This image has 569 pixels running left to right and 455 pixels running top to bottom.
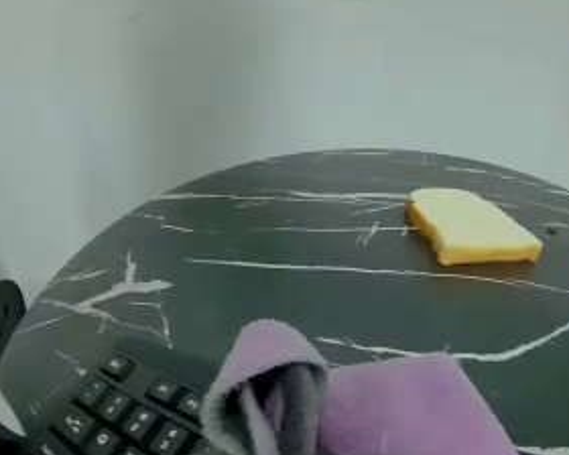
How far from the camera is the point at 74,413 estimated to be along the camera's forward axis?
122 mm

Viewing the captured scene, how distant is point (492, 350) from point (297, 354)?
156 millimetres

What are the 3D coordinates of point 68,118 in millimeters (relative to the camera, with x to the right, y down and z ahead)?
(-475, -263, 611)

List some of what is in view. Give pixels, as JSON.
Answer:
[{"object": "purple cloth", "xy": [407, 419]}]

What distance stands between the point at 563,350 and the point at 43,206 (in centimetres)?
101.7

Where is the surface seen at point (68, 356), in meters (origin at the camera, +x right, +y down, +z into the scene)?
(-0.162, 0.088, 0.184)

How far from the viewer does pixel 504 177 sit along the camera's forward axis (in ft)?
1.563

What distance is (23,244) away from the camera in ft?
2.544

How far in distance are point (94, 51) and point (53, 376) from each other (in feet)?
2.094

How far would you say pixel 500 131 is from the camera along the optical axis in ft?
1.791

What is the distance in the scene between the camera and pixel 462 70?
51.6 cm

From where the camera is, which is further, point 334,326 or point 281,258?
point 281,258

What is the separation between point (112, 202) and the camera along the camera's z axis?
69.5 centimetres

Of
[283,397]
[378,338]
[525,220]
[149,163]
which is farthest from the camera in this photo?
[149,163]

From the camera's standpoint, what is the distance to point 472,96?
0.532 m

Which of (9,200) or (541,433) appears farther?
(9,200)

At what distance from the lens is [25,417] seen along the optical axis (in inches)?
5.39

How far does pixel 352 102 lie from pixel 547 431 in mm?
569
